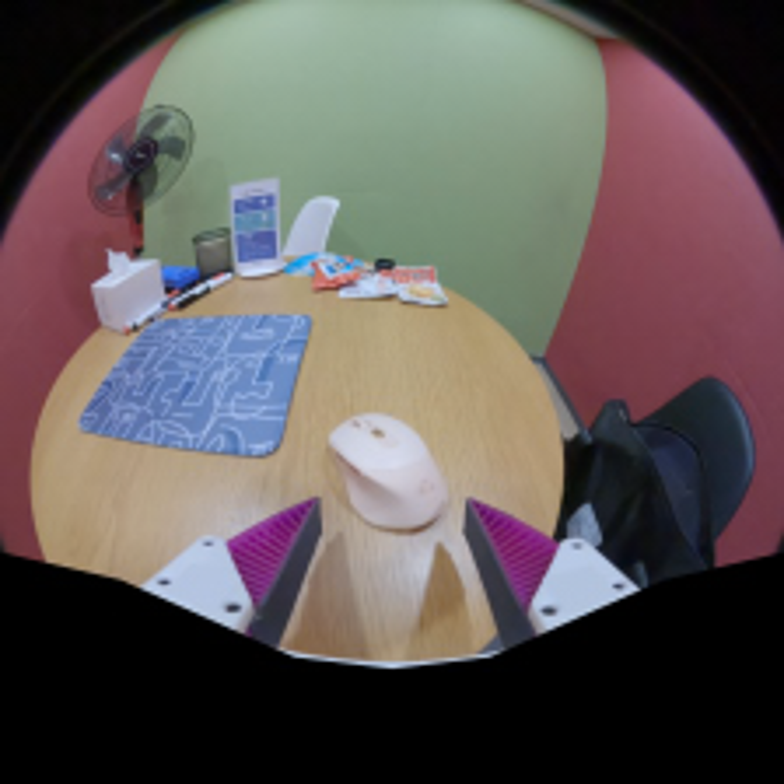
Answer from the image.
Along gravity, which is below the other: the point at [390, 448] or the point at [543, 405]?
Of the point at [390, 448] and the point at [543, 405], the point at [543, 405] is lower.
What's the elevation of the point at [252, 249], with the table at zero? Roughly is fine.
The point at [252, 249] is 6 centimeters above the table.
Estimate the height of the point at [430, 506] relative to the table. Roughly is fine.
Measured up from the table, the point at [430, 506] is at 2 centimeters.
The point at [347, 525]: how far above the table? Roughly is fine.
Measured up from the table, the point at [347, 525] is at 0 centimeters.
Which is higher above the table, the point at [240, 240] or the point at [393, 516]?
Of the point at [240, 240] and the point at [393, 516], the point at [240, 240] is higher.
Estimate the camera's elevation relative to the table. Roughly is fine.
The camera is 22 centimeters above the table.
